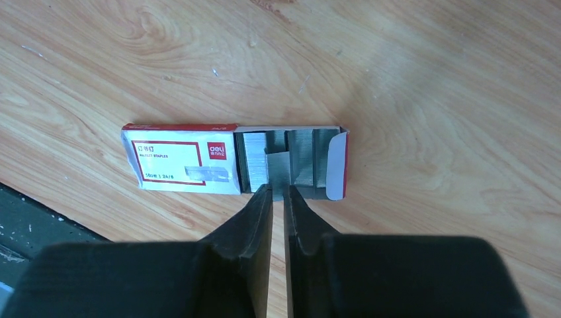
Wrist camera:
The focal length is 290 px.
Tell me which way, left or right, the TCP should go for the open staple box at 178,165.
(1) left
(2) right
(1)

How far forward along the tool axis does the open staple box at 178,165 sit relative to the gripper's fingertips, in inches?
0.7 in.

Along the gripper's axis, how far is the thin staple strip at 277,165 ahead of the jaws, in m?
0.010 m.

